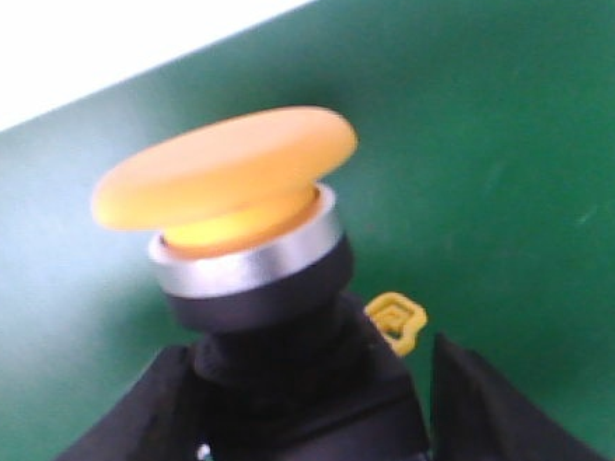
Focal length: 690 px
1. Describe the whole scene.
An object with a rounded orange top, a silvery ring and a black lower part is in the middle of the view, near dark gripper parts at the bottom edge. A small yellow piece shows beside the black part. Behind them is a plain green surface, with a bright white area in the top left corner.
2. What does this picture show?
It shows a close view of an orange-topped object with a silvery band and a black lower part, in front of a green surface.
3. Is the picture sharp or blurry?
The picture is rather soft and blurry overall.
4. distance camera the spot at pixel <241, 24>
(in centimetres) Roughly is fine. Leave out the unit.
16
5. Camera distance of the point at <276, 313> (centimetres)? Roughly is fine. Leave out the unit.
10
